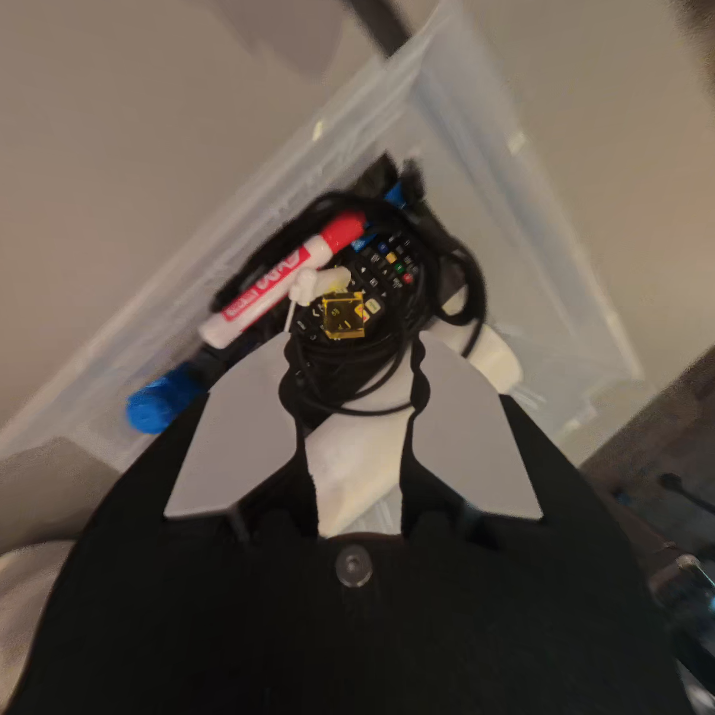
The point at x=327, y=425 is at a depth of 22 centimetres.
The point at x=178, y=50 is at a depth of 18 centimetres.
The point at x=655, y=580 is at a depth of 87 centimetres.
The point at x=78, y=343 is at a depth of 22 centimetres.
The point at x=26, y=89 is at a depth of 18 centimetres.
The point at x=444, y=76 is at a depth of 13 centimetres.
